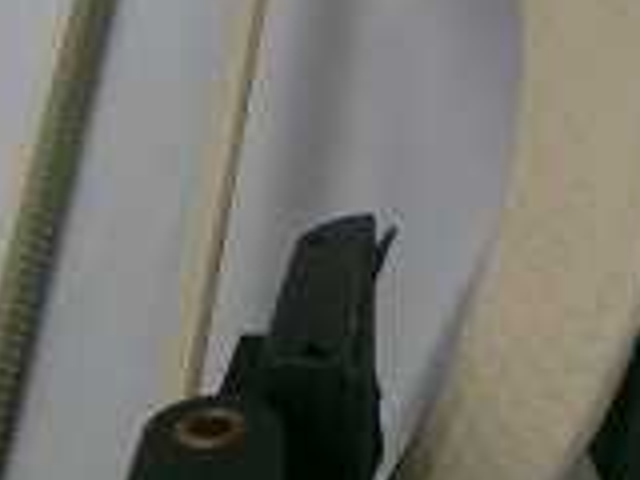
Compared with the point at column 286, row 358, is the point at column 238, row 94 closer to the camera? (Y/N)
N.
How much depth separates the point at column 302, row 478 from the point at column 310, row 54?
3.2 inches.
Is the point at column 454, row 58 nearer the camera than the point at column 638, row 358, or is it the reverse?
The point at column 638, row 358.
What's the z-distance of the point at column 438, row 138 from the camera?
5.5 inches.
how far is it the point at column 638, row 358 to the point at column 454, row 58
3.2 inches.
